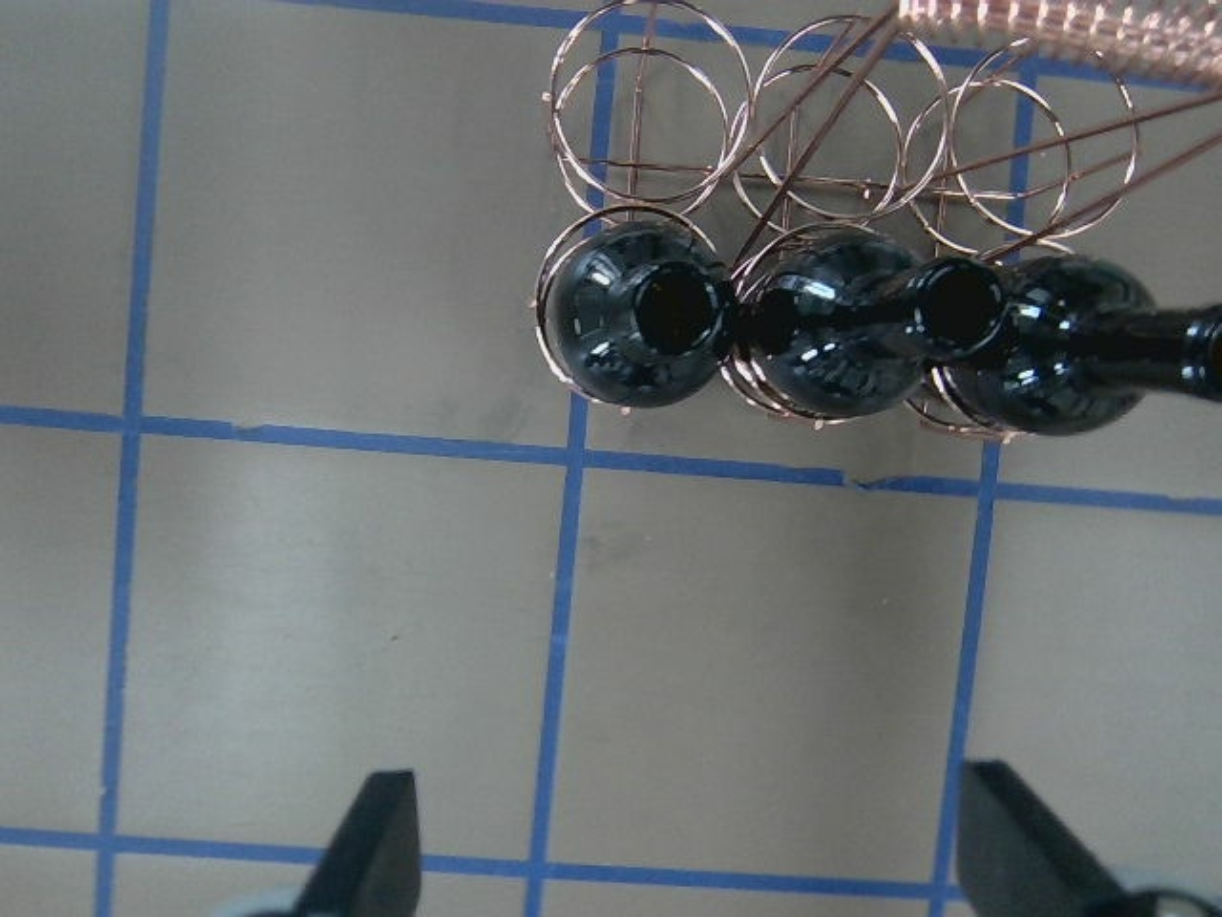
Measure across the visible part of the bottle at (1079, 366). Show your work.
Physical size ≈ 6.7 cm
Edge pixels: (1079, 256), (1079, 430)
Size in pixels = 430 − 256 = 174 px
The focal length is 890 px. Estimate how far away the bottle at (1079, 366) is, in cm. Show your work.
Depth = focal length × physical size / size in pixels = 890 × 6.7 / 174 = 34.3 cm
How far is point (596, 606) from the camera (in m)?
0.504
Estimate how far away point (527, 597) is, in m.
0.502
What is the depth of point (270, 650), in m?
0.498
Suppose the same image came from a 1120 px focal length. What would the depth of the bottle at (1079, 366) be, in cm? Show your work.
Depth = focal length × physical size / size in pixels = 1120 × 6.7 / 174 = 43.1 cm
